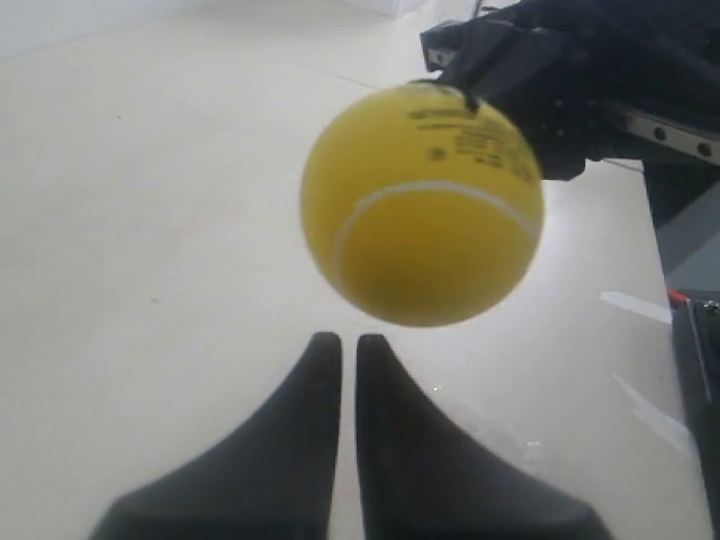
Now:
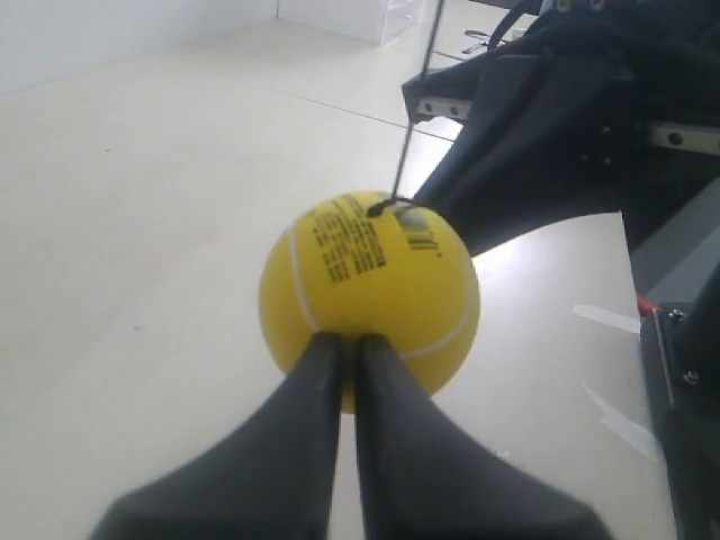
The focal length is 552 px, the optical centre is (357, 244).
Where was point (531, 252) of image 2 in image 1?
[557, 236]
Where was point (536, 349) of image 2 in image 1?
[564, 336]
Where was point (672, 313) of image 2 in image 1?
[707, 304]
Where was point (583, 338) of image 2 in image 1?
[612, 326]
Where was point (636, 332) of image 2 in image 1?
[667, 322]
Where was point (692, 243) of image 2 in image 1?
[708, 233]
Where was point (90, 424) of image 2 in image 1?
[106, 400]
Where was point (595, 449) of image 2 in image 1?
[628, 442]
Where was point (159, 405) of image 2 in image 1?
[177, 382]
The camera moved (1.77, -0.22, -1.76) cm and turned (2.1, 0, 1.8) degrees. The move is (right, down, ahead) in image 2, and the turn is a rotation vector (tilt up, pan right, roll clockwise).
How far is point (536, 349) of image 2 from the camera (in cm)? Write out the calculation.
In image 1: (564, 336)
Lens distortion: small
With the camera's turn undone = (564, 336) rotated by (-2.1, 0, -1.8) degrees = (568, 350)
Parallax in x = 568 − 536 = 32 px
Pixels from centre = 568 − 357 = 211 px
Depth = (focal length × move right − pixels from centre × move ahead) ÷ parallax = (552 × 1.77 − 211 × (-1.76)) ÷ 32 = (977.04 − (-371.36)) ÷ 32 = 1348.4 ÷ 32 = 42.1 cm
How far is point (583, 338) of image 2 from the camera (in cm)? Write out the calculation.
In image 1: (612, 326)
Lens distortion: small
With the camera's turn undone = (612, 326) rotated by (-2.1, 0, -1.8) degrees = (616, 339)
Parallax in x = 616 − 583 = 33 px
Pixels from centre = 616 − 357 = 259 px
Depth = (focal length × move right − pixels from centre × move ahead) ÷ parallax = (552 × 1.77 − 259 × (-1.76)) ÷ 33 = (977.04 − (-455.84)) ÷ 33 = 1432.88 ÷ 33 = 43.4 cm
